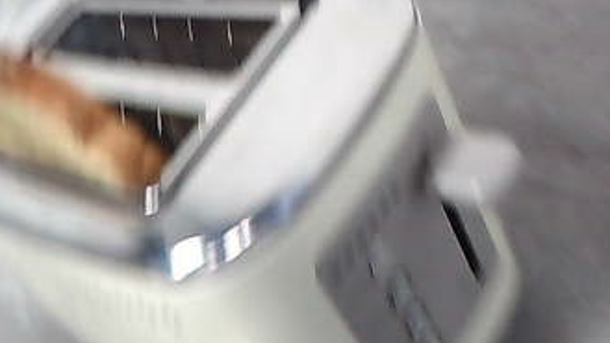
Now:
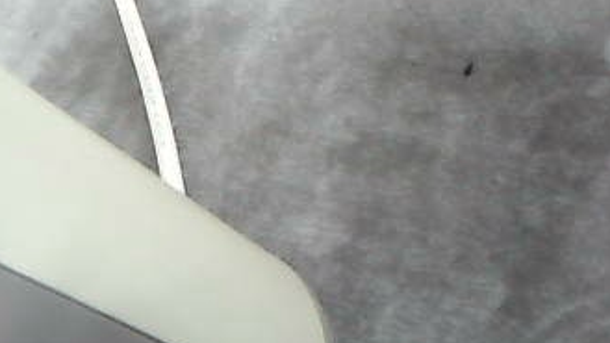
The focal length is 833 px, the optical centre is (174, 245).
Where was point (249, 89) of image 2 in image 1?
hidden
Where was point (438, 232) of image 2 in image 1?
[563, 225]
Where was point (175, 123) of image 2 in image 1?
hidden
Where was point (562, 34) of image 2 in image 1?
out of view
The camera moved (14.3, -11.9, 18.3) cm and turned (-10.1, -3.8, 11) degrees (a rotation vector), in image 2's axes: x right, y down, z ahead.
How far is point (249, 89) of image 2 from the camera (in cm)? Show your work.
Same point in image 1: hidden, so can't triangulate
Depth by eye ≈ 28.2 cm
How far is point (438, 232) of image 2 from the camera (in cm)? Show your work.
Same point in image 1: (563, 225)
Lens distortion: small
Without the rotation = (563, 225) rotated by (10.1, 3.8, -11) degrees = (618, -12)
Parallax in y = -12 - 232 = -244 px
Pixels from centre = -12 - 245 = -257 px
Depth = (focal length · move down - pixels from centre · move ahead) / parallax = (833 · (-11.9) - (-257) · 18.3) / (-244) = (-9912.7 - (-4703.1)) / (-244) = -5209.6 / (-244) = 21.4 cm
